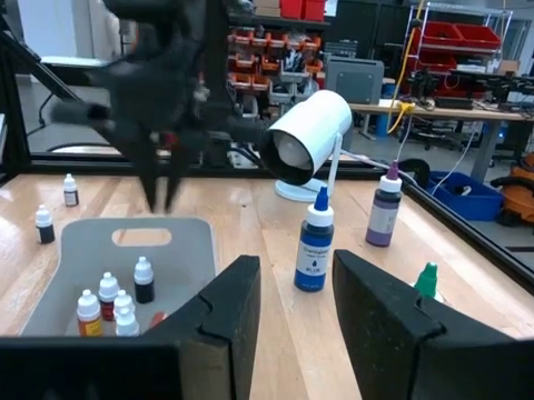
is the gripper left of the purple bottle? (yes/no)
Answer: yes
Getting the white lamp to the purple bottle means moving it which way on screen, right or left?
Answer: right
